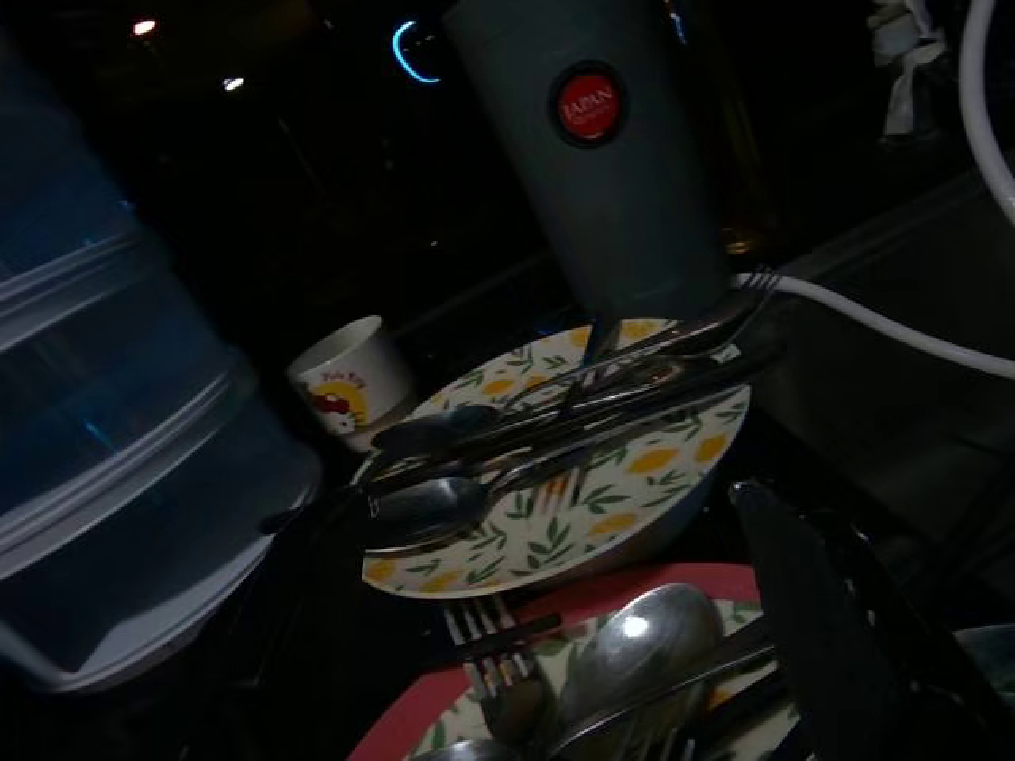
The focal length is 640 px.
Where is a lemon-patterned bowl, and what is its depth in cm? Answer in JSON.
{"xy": [668, 474], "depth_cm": 22.2}
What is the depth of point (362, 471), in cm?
30.7
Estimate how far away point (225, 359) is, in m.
0.431
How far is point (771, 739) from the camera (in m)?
0.159
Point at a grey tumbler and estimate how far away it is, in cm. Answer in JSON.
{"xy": [587, 143], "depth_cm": 37.5}
